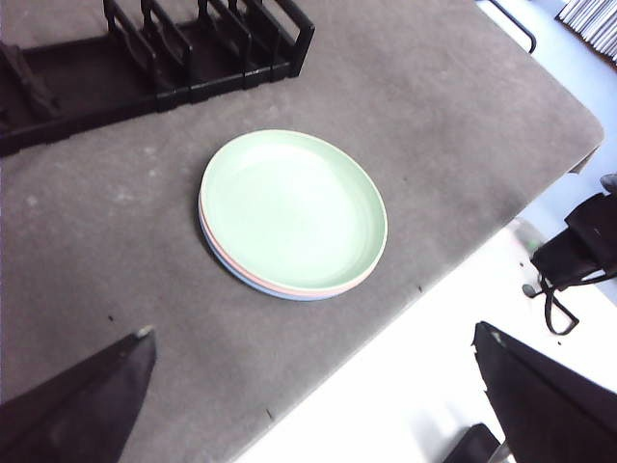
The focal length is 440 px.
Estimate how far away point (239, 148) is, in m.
0.48
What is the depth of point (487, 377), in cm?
11.3
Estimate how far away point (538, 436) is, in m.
0.09
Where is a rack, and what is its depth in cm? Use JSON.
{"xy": [67, 89], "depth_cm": 47.7}
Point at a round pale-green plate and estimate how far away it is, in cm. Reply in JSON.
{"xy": [294, 211], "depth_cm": 49.0}
